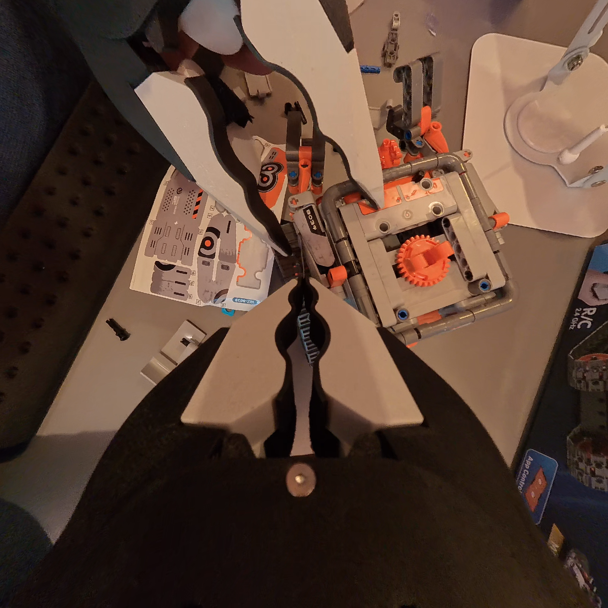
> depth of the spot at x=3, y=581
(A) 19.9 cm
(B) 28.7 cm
(A)
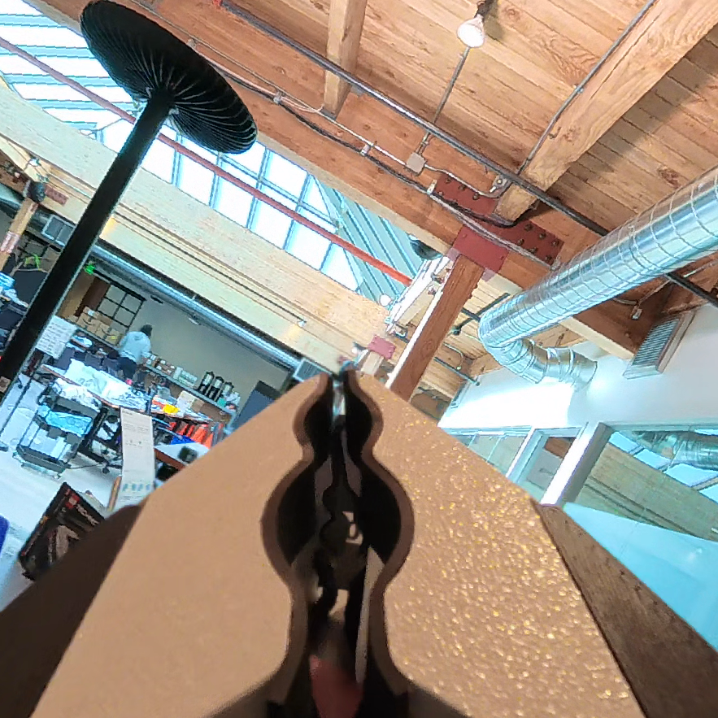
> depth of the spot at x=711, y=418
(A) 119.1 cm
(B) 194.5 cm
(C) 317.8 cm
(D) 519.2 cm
(C)
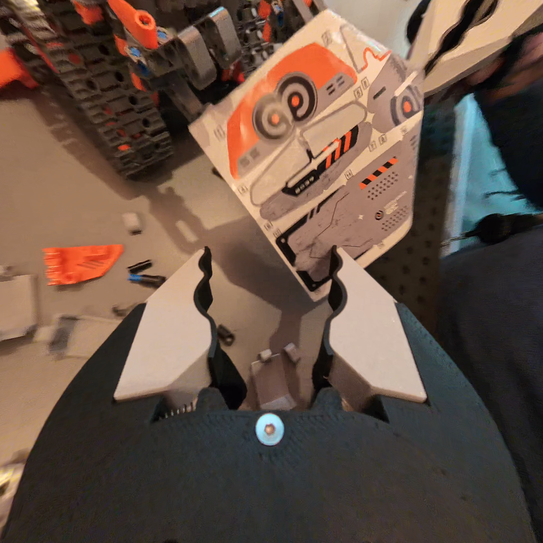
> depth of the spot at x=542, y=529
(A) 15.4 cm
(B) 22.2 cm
(A)
